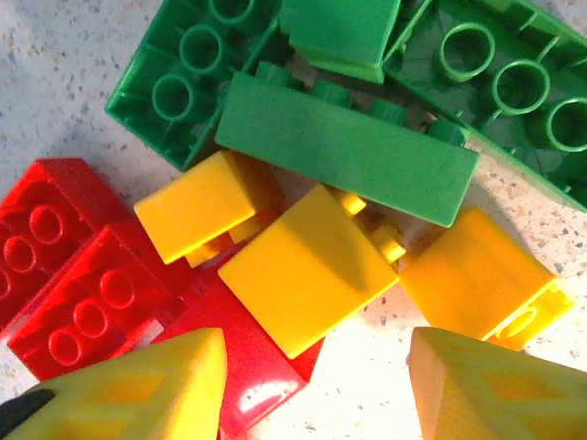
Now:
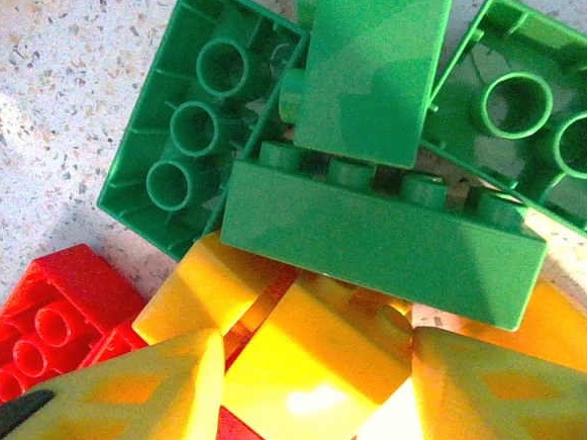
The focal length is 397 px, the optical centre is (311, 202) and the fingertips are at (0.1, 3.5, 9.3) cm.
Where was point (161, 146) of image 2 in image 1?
[167, 67]
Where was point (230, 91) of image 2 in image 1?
[236, 19]
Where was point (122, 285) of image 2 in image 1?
[114, 199]
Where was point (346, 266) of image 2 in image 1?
[322, 168]
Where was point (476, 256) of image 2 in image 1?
[425, 163]
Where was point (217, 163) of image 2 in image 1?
[214, 88]
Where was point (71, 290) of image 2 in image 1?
[68, 190]
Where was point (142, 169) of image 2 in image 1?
[148, 85]
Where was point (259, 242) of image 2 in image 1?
[249, 142]
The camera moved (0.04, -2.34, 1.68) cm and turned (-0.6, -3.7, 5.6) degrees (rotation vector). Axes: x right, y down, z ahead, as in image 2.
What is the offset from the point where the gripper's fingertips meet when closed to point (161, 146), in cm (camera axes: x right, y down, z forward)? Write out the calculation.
Match in image 1: (167, 67)
Lens distortion: small
With the camera's turn undone = (167, 67) rotated by (0.6, 3.7, -5.6) degrees = (183, 79)
Parallax in y = 79 - 146 = -67 px
Pixels from centre = 79 - 202 = -123 px
Depth = (focal length * move down - pixels from centre * move ahead) / parallax = (397 * (-2.34) - (-123) * 1.68) / (-67) = (-928.98 - (-206.64)) / (-67) = -722.34 / (-67) = 10.8 cm
Right of the camera = (x - centre x) * depth / focal length = (161 - 311) * 10.8 / 397 = -4.1 cm
Down from the camera = (y - centre y) * depth / focal length = (146 - 202) * 10.8 / 397 = -1.5 cm
Offset = (right, down, depth) - fingertips = (-4.1, -1.5, 10.8) - (0.1, 3.5, 9.3) = (-4.2, -5.0, 1.5) cm
Is that point where the fingertips would close? no
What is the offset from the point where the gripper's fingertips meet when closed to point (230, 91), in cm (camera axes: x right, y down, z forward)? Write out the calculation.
Match in image 1: (236, 19)
Lens distortion: small
With the camera's turn undone = (236, 19) rotated by (0.6, 3.7, -5.6) degrees = (244, 23)
Parallax in y = 23 - 91 = -68 px
Pixels from centre = 23 - 202 = -179 px
Depth = (focal length * move down - pixels from centre * move ahead) / parallax = (397 * (-2.34) - (-179) * 1.68) / (-68) = (-928.98 - (-300.72)) / (-68) = -628.26 / (-68) = 9.2 cm
Right of the camera = (x - centre x) * depth / focal length = (230 - 311) * 9.2 / 397 = -1.9 cm
Down from the camera = (y - centre y) * depth / focal length = (91 - 202) * 9.2 / 397 = -2.6 cm
Offset = (right, down, depth) - fingertips = (-1.9, -2.6, 9.2) - (0.1, 3.5, 9.3) = (-2.0, -6.1, -0.1) cm
Is that point where the fingertips would close? no
